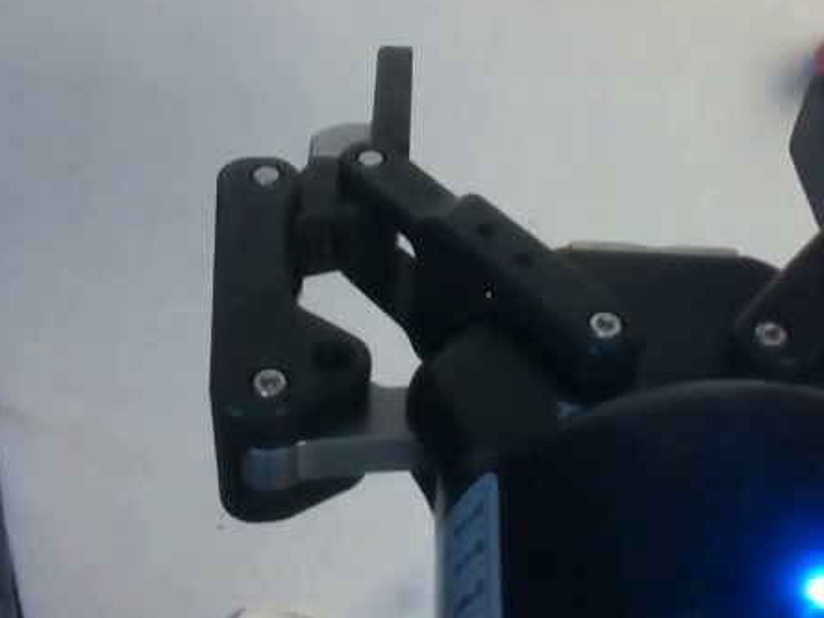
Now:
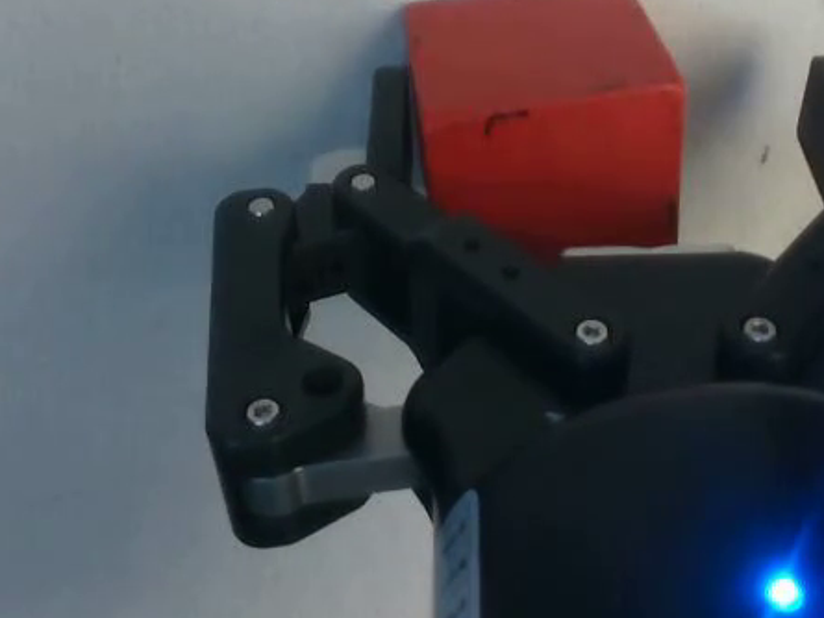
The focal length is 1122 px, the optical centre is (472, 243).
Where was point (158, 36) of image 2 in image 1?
out of view
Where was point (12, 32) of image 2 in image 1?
out of view
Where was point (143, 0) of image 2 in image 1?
out of view
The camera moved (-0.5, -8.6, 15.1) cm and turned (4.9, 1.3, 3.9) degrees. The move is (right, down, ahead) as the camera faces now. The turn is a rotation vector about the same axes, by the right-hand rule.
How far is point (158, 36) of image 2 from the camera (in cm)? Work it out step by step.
Same point in image 1: out of view, so can't triangulate
Estimated depth ≈ 24.3 cm
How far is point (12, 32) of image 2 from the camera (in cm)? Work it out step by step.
Same point in image 1: out of view, so can't triangulate
Estimated depth ≈ 23.9 cm
